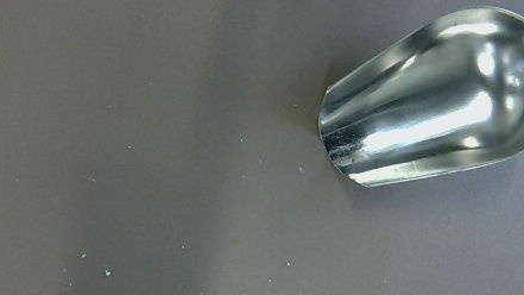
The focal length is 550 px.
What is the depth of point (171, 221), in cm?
36.1
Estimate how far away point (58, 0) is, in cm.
37.0
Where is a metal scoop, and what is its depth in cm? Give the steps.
Pixel: (460, 96)
Opposite edges: (476, 8), (506, 157)
Size in the image = sqrt((506 - 476)^2 + (157 - 8)^2) = 152 px
Real size: about 9.2 cm
Distance from the camera = focal length * real size / size in the image = 550 * 9.2 / 152 = 33.3 cm
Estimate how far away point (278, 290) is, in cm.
36.0
